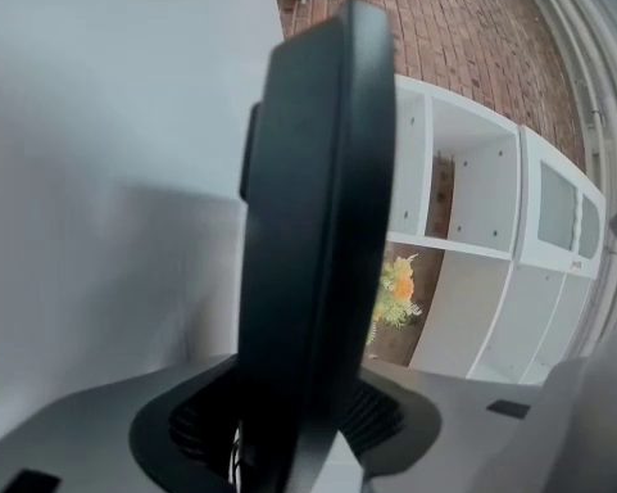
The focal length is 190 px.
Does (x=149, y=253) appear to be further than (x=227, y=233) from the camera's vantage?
No

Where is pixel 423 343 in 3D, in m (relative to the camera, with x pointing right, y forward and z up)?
(0.387, 0.553, -0.312)

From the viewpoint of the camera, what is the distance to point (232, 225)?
5.92 inches

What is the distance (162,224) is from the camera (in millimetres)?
82

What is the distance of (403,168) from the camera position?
1.181ft

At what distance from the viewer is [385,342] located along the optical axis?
662 mm

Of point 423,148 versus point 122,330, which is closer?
point 122,330

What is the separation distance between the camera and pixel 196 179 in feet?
0.34

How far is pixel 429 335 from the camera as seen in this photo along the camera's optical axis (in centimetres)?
54.0

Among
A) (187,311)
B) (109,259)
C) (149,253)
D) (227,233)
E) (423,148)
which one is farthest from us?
(423,148)

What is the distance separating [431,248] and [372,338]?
0.38 meters

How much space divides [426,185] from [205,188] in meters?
0.31

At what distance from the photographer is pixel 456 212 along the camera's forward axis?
18.97 inches

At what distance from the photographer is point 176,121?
0.08 m

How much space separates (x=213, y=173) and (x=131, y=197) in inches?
2.52

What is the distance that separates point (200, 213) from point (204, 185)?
19mm

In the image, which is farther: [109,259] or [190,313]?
[190,313]

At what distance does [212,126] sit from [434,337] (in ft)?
2.31

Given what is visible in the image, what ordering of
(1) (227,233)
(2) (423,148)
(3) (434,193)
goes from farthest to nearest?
(3) (434,193), (2) (423,148), (1) (227,233)

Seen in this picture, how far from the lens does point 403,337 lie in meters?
0.66

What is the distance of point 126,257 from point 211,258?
0.216 ft

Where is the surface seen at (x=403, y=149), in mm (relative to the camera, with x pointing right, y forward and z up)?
(194, 359, 197)

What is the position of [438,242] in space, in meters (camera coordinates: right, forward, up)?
(0.219, 0.299, 0.010)
